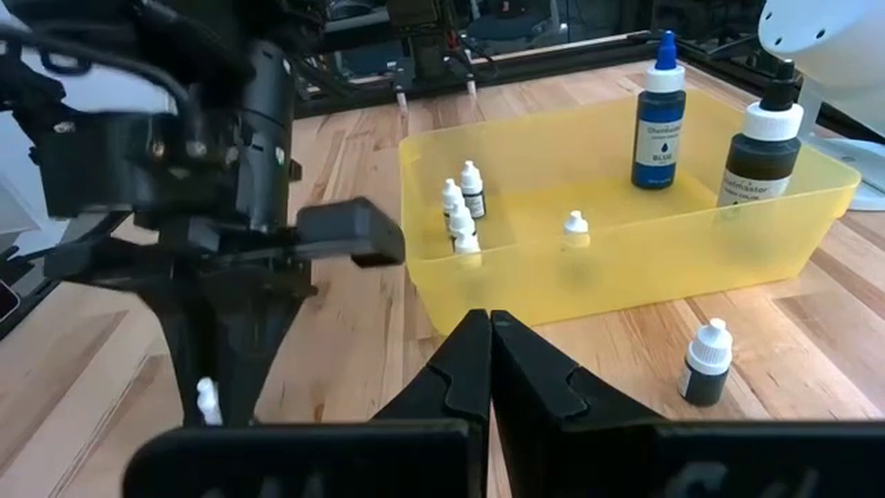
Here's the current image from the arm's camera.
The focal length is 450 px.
- the tall blue bottle at [663, 122] actual length: 11.9 cm.
- camera depth of the yellow tray: 24.4 cm.
- width of the tall blue bottle at [663, 122] in scene: 3.5 cm.
- closest to lens, the tall blue bottle at [663, 122] or the dark bottle at [762, 152]: The dark bottle.
